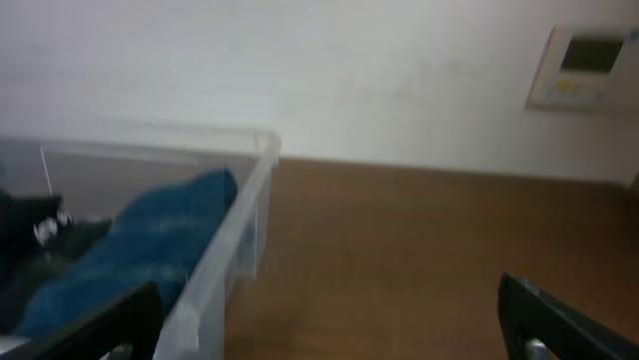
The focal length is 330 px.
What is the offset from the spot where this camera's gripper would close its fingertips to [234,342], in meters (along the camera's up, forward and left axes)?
(-0.109, 0.188, 0.072)

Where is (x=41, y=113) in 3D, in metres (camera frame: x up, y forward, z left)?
(0.129, 0.635, 0.545)

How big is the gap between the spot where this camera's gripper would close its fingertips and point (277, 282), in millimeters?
267

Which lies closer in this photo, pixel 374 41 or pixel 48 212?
pixel 48 212

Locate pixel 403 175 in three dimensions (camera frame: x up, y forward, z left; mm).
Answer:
(6, 595, -160)

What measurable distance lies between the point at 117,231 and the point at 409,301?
0.29 m

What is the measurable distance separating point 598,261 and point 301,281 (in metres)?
0.38

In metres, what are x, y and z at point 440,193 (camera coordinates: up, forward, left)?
(-0.025, 0.543, -0.209)

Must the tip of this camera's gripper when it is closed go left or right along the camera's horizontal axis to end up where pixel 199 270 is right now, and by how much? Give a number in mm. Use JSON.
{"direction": "left", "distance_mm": 62}

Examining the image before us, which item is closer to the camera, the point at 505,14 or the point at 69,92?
the point at 505,14

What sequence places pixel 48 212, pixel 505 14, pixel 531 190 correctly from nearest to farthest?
pixel 48 212
pixel 505 14
pixel 531 190

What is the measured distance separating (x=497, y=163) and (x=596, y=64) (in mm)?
212

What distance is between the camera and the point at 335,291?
0.34 meters

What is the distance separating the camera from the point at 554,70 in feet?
1.73

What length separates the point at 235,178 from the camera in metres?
0.35

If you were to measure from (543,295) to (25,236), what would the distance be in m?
0.41

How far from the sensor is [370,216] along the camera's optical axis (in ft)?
1.54

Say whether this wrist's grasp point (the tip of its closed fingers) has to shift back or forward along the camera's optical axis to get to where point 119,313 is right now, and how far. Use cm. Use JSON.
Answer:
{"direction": "back", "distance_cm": 2.2}

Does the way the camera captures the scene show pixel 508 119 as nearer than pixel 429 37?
No

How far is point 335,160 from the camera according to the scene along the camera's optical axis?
63.7cm

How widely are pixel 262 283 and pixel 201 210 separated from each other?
10.3 centimetres

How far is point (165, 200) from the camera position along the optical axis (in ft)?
1.06

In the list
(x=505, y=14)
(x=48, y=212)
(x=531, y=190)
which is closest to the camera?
(x=48, y=212)

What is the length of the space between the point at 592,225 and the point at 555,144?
0.18 metres

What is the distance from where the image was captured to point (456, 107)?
575mm

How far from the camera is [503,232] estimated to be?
45.2 centimetres

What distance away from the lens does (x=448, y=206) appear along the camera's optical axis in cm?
50.8
